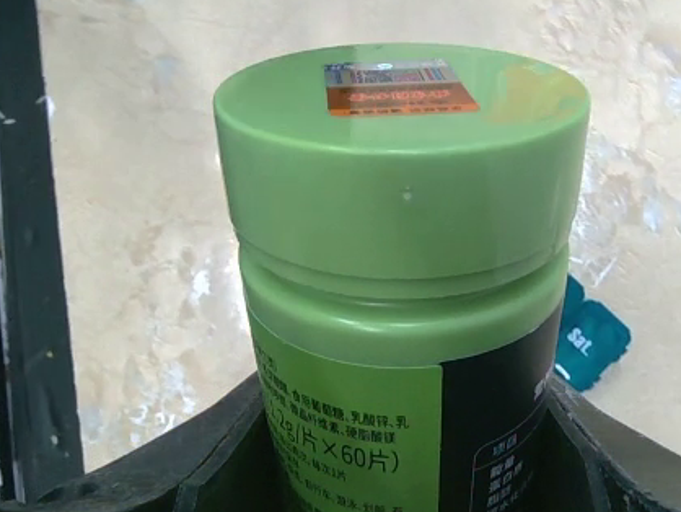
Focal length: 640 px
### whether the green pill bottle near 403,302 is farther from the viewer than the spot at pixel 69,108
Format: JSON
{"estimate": false}

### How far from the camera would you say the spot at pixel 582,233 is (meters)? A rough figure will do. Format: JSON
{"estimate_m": 0.32}

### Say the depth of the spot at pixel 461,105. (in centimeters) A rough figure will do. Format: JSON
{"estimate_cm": 8}

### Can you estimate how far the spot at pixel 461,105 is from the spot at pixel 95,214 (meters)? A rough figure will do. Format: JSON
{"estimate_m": 0.33}

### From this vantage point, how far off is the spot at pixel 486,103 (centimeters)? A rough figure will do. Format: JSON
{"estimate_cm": 8}

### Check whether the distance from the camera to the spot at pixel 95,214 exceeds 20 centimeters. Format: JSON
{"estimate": true}

